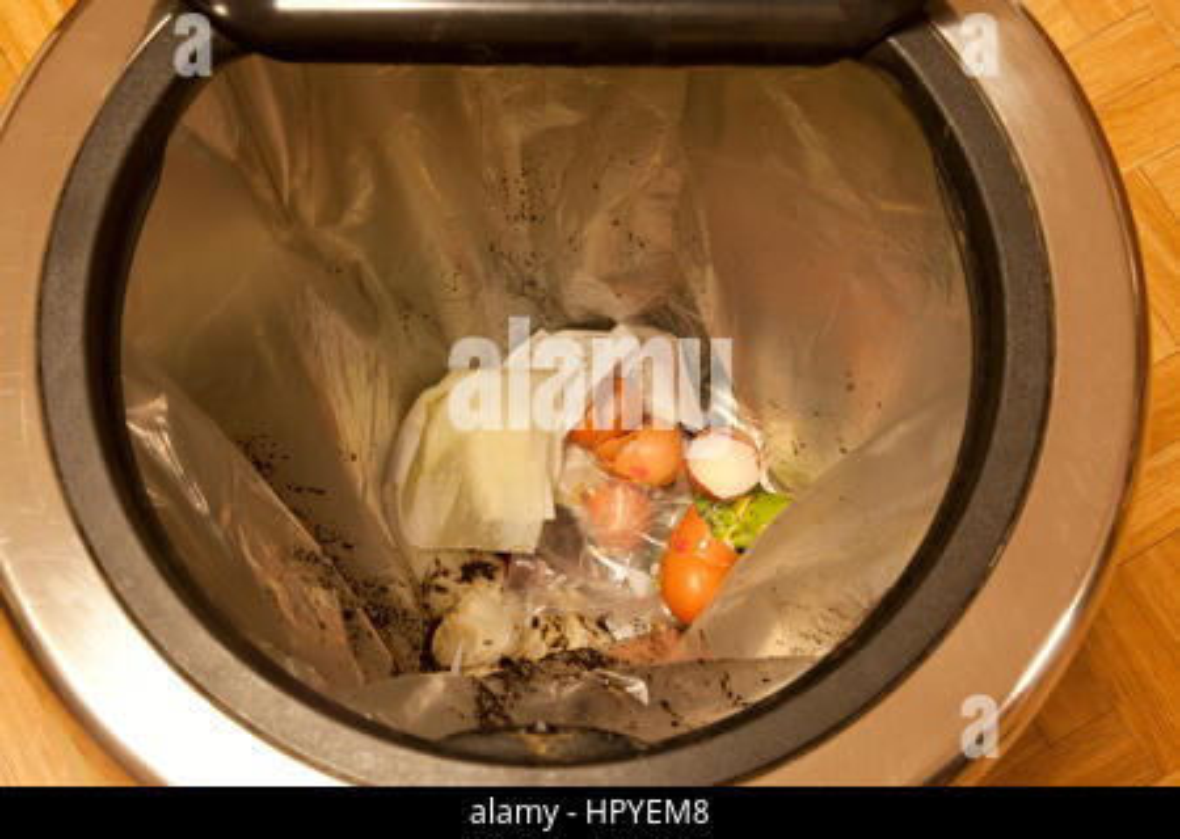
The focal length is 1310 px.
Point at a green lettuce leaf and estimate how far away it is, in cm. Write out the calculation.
Location: (740, 517)
Endpoints: (709, 523), (790, 502)
Apparent span = √((790 - 709)² + (523 - 502)²) = 84 px
Physical span ≈ 4.7 cm
Depth = focal length · physical span / apparent span = 1310 · 4.7 / 84 = 73.3 cm
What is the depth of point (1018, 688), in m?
0.481
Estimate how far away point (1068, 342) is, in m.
0.507
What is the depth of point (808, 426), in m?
0.726
